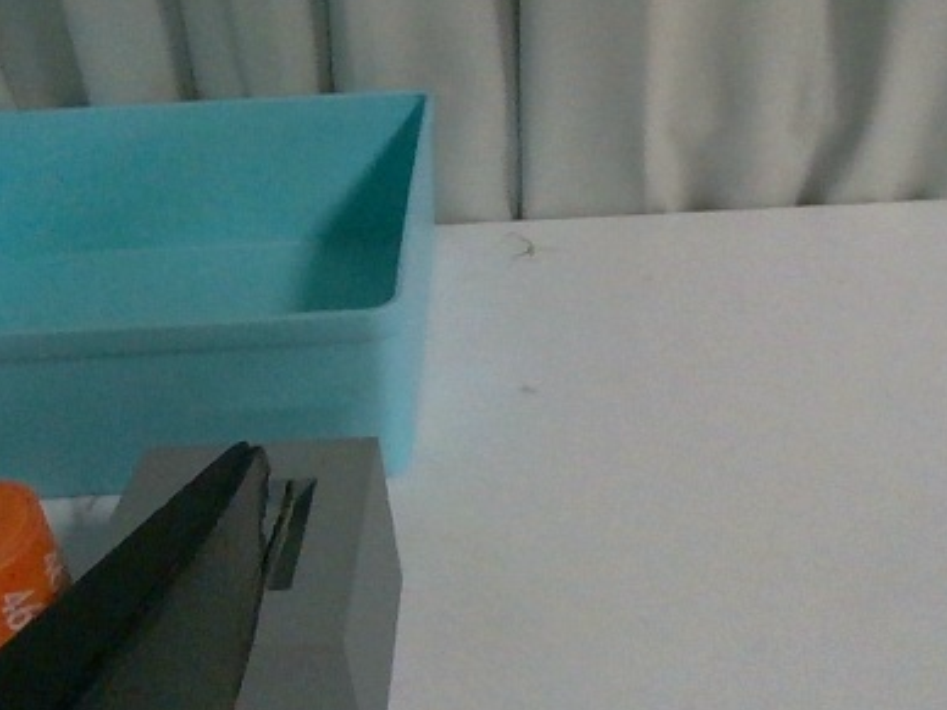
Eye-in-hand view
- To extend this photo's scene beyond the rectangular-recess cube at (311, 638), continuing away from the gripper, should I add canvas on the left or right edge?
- Left.
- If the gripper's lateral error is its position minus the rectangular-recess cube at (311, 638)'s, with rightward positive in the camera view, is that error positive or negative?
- Positive.
